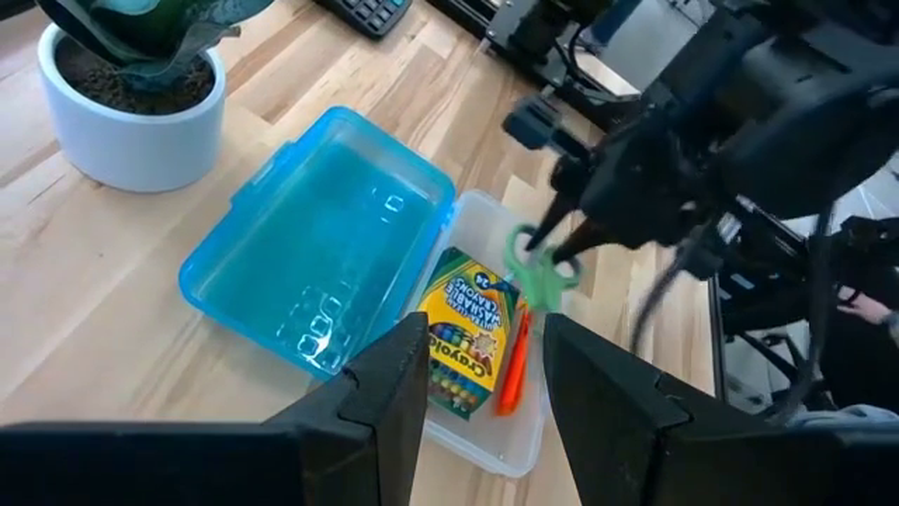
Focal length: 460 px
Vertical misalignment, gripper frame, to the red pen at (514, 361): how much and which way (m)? Down: 0.16 m.
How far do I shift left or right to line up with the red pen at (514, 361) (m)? Right: 0.04 m.
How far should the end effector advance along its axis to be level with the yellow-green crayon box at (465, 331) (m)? 0.20 m.
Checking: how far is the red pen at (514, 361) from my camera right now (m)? 0.38 m.
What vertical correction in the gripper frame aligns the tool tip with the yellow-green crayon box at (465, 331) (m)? Down: 0.11 m.
